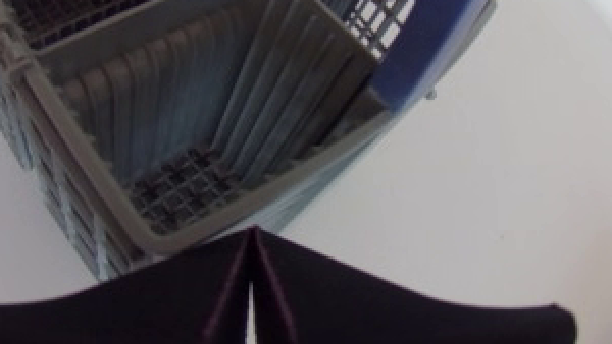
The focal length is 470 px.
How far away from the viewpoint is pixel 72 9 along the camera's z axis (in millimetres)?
209

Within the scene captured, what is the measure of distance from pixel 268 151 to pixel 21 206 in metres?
0.113

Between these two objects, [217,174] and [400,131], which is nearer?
[217,174]

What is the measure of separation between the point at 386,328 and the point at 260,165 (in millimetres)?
142

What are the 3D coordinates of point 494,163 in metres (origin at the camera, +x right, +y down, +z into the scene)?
(0.125, -0.003, 0.290)

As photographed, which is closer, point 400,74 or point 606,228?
point 400,74

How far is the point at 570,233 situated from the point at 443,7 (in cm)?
26.6

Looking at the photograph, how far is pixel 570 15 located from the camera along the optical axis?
0.444 metres

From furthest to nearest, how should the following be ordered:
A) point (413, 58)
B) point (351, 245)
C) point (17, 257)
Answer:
point (351, 245) > point (17, 257) > point (413, 58)

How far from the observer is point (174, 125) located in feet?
0.559

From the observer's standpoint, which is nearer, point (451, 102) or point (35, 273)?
point (35, 273)

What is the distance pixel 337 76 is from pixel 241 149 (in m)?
0.063

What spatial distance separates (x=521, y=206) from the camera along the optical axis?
0.283m

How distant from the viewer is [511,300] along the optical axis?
0.249 metres

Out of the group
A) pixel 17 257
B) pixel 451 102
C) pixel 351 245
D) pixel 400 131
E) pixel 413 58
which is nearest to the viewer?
pixel 413 58

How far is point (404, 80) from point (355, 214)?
131 mm

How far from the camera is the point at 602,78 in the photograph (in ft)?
1.347

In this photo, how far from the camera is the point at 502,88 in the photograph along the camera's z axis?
1.080 ft

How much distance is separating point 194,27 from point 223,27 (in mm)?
10

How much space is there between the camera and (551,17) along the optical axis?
16.62 inches

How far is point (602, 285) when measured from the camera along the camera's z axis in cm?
28.2

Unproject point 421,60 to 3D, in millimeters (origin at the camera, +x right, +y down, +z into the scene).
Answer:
(28, -26, 107)

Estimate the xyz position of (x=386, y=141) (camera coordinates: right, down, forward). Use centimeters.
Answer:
(4.7, -1.7, 26.5)
